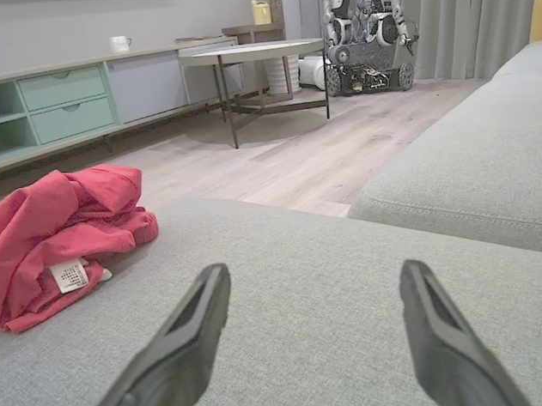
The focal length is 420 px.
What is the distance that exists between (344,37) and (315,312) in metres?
3.639

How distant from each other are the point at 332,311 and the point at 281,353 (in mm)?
57

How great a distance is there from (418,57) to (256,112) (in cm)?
179.3

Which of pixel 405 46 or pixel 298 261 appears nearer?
pixel 298 261

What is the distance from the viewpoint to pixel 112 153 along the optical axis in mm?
2529

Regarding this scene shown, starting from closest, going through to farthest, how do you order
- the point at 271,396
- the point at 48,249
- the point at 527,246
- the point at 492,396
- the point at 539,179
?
the point at 492,396, the point at 271,396, the point at 48,249, the point at 527,246, the point at 539,179

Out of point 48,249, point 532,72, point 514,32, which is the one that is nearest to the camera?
point 48,249

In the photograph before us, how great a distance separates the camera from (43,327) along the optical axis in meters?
0.376

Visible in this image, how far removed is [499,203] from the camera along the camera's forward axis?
54.0 centimetres

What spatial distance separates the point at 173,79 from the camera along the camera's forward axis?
2625mm

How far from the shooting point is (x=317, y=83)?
358.9 centimetres

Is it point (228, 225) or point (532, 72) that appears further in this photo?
point (532, 72)

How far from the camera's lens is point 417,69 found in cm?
365.2

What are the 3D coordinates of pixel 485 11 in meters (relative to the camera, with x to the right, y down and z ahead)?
(1.640, -1.466, 3.215)

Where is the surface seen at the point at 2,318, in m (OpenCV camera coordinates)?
(-0.235, 0.102, 0.380)

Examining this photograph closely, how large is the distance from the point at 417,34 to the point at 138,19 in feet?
6.652

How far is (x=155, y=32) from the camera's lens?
285.0cm

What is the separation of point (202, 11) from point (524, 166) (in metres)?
2.967

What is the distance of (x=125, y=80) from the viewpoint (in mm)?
2373

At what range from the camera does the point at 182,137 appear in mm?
2652

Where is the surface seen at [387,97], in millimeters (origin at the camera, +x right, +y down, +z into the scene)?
(839, -755, 3051)

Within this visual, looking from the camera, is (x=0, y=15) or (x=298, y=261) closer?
(x=298, y=261)

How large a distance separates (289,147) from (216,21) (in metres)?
1.560
